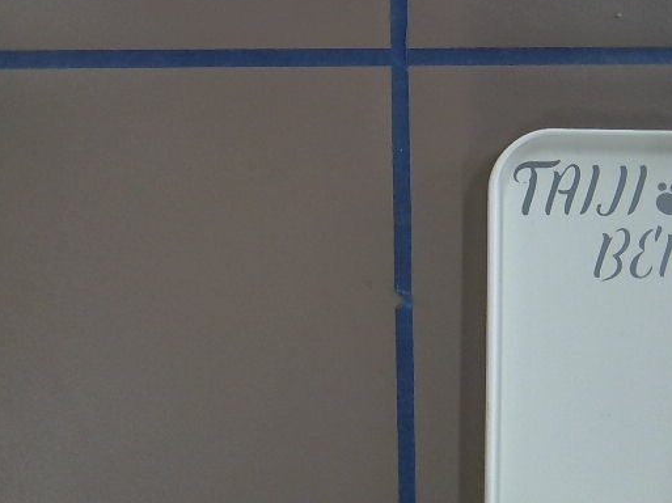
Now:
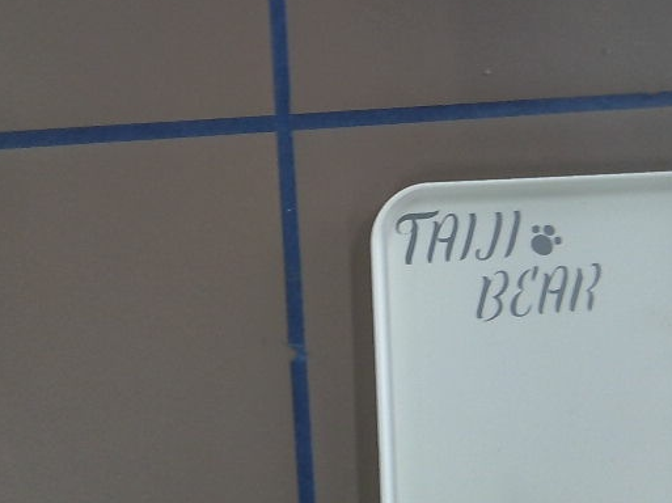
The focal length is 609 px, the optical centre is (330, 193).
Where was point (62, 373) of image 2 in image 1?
[158, 307]
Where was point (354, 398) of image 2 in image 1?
[459, 353]
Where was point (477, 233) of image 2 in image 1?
[599, 187]
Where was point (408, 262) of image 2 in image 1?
[524, 213]
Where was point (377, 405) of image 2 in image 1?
[483, 362]
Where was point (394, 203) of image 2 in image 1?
[515, 149]
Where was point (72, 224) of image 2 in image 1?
[175, 152]
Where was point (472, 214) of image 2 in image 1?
[595, 166]
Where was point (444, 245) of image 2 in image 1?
[564, 197]
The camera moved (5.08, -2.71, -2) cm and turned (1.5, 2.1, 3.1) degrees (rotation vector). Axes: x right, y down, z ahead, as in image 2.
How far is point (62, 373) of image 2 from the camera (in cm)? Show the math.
Match in image 1: (158, 307)
Lens distortion: small
Corrected for the turn = (158, 307) rotated by (-1.5, -2.1, -3.1) degrees = (140, 335)
Disparity in x = 140 - 62 = 78 px
Pixels from centre = 140 - 330 = -190 px
Depth = (focal length · move right - pixels from centre · move ahead) / disparity = (609 · 5.08 - (-190) · (-2)) / 78 = (3093.72 - 380) / 78 = 2713.72 / 78 = 34.8 cm
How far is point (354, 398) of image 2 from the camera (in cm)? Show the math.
Match in image 1: (459, 353)
Lens distortion: small
Corrected for the turn = (459, 353) rotated by (-1.5, -2.1, -3.1) degrees = (446, 362)
Disparity in x = 446 - 354 = 92 px
Pixels from centre = 446 - 330 = 116 px
Depth = (focal length · move right - pixels from centre · move ahead) / disparity = (609 · 5.08 - 116 · (-2)) / 92 = (3093.72 - (-232)) / 92 = 3325.72 / 92 = 36.1 cm
